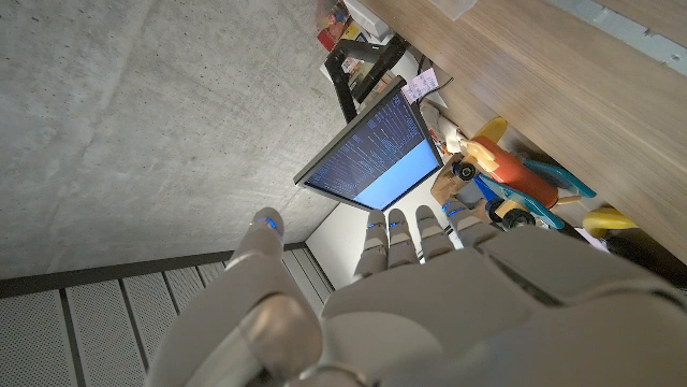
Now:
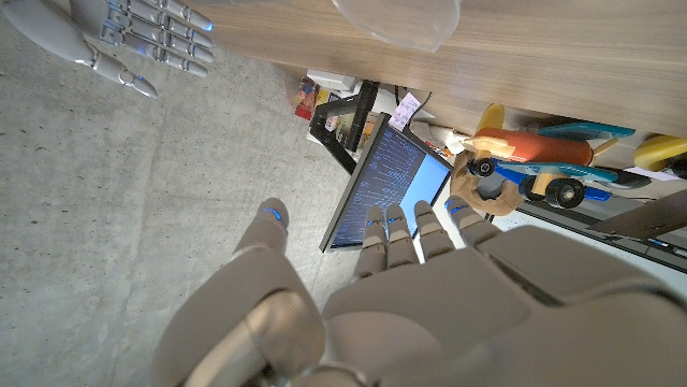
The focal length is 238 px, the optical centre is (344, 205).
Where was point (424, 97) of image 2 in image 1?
[444, 80]
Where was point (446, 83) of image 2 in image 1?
[467, 74]
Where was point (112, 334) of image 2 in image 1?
[62, 174]
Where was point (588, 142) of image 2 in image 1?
[558, 190]
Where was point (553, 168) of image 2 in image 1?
[520, 198]
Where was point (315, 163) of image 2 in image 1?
[319, 100]
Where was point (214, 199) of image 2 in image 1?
[205, 86]
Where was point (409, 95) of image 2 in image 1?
[431, 70]
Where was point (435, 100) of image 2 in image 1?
[453, 89]
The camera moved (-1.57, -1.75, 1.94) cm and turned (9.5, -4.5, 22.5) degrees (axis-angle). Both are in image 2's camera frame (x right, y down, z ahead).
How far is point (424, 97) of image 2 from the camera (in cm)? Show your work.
In image 1: (444, 80)
Lens distortion: small, but non-square pixels can throw off triangulation
Estimated depth: about 61.9 cm
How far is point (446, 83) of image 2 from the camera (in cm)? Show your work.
In image 1: (467, 74)
Lens distortion: small, but non-square pixels can throw off triangulation
Estimated depth: about 43.2 cm
